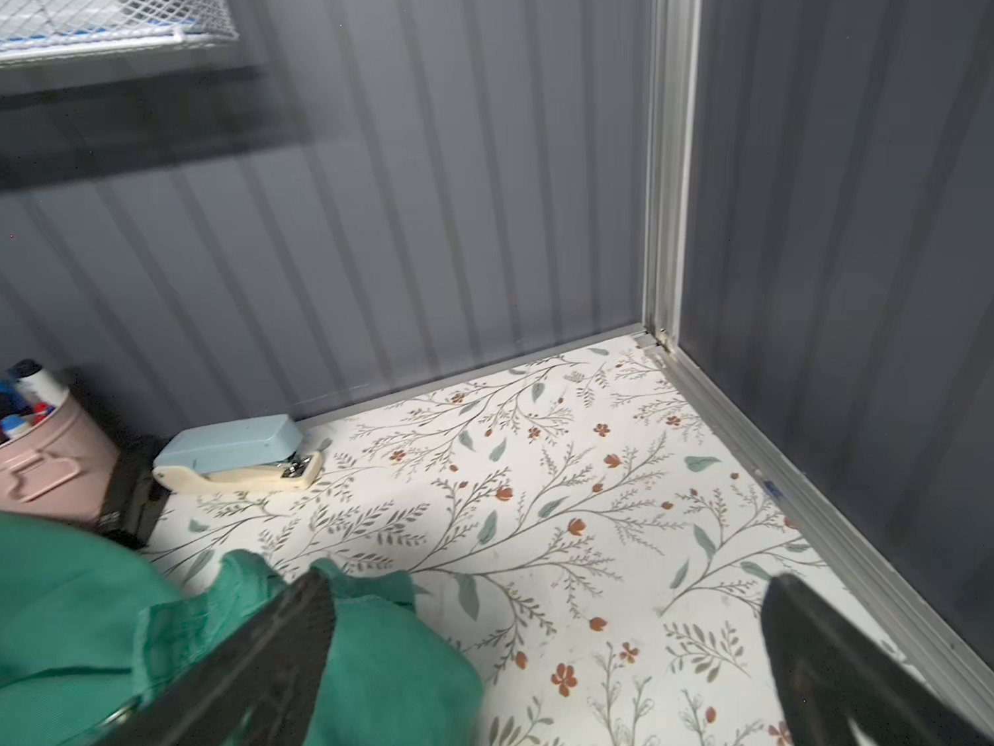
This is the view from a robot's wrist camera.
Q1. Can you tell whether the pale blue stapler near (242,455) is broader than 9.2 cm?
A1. no

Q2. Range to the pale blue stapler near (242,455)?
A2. 41.7 cm

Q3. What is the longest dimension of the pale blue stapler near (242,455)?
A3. 14.6 cm

